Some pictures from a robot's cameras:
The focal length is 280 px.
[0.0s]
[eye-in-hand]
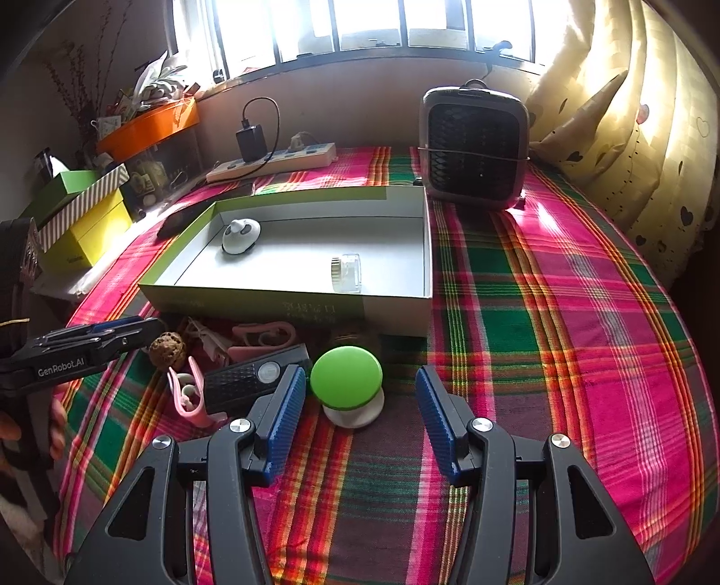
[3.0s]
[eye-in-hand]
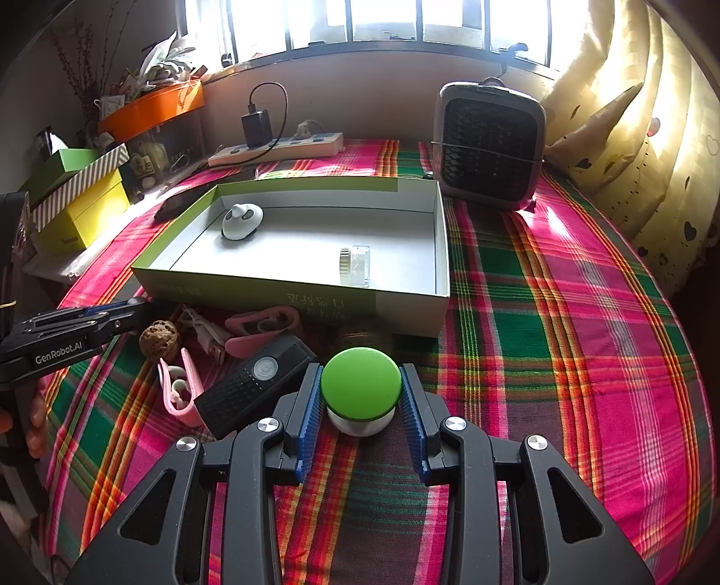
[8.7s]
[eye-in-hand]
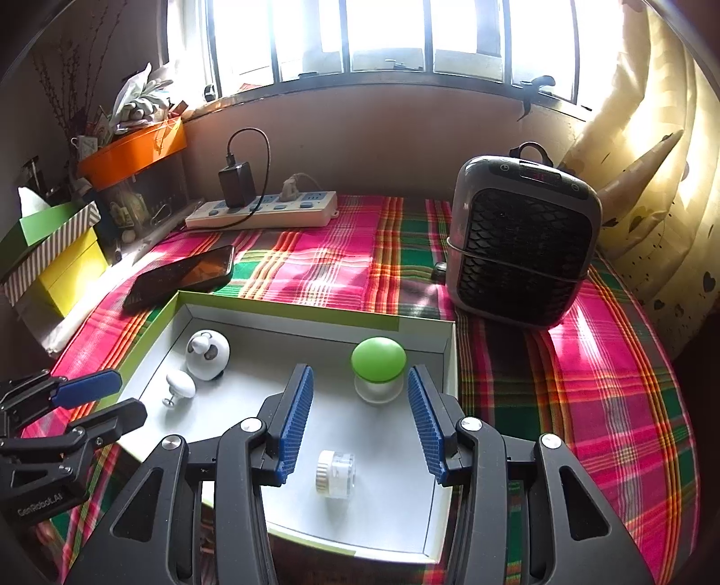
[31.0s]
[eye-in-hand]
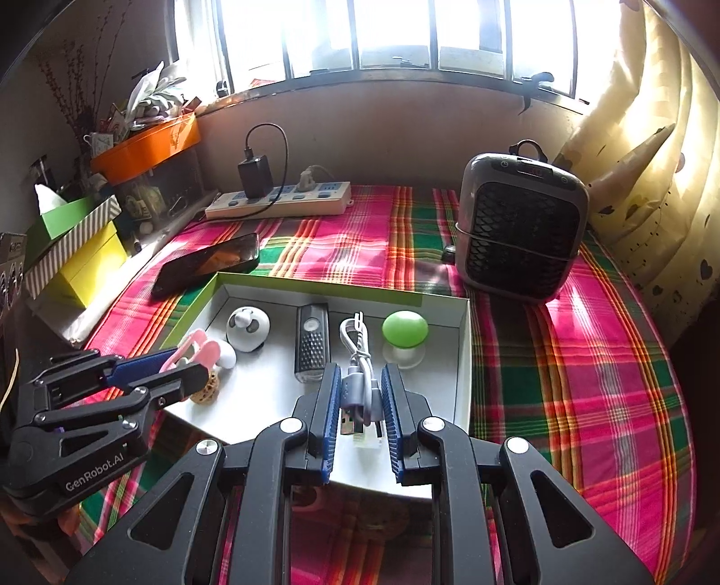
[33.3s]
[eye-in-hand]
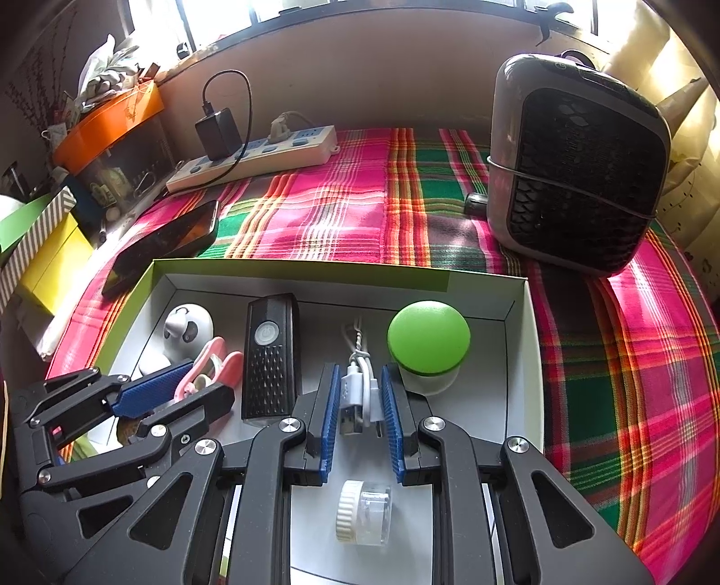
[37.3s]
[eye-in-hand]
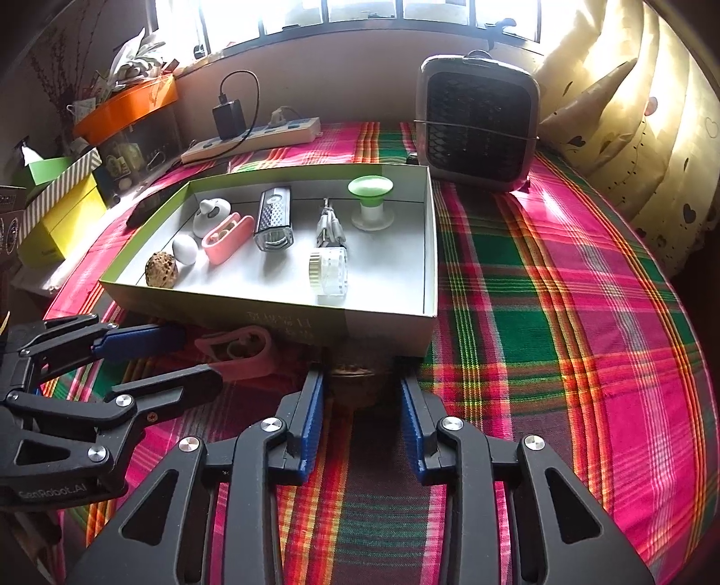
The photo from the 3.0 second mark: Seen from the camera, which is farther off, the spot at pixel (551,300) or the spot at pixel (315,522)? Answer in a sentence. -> Of the spot at pixel (551,300) and the spot at pixel (315,522), the one sitting further away is the spot at pixel (551,300).
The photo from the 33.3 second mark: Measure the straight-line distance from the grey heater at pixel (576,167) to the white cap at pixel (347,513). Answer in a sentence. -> The estimated distance from the white cap at pixel (347,513) to the grey heater at pixel (576,167) is 18.1cm.
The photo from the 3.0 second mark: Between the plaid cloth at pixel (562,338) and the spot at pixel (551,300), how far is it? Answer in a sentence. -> Measured in 3D, the distance from the spot at pixel (551,300) to the plaid cloth at pixel (562,338) is 3.4cm.
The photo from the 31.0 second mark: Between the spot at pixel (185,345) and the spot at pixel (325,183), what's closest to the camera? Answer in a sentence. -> Between the spot at pixel (185,345) and the spot at pixel (325,183), the lens is nearest to the spot at pixel (185,345).
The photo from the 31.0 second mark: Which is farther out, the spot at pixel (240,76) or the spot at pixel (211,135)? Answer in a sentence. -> Comparing the spot at pixel (240,76) with the spot at pixel (211,135), the object at greater depth is the spot at pixel (211,135).
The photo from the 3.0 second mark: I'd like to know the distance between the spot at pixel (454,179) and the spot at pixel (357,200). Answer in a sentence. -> From the spot at pixel (454,179) to the spot at pixel (357,200) it is 10.5cm.
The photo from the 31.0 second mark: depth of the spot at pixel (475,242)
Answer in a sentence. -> The distance between the lens and the spot at pixel (475,242) is 22.1cm.
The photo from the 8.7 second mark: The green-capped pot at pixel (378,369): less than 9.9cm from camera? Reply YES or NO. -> NO
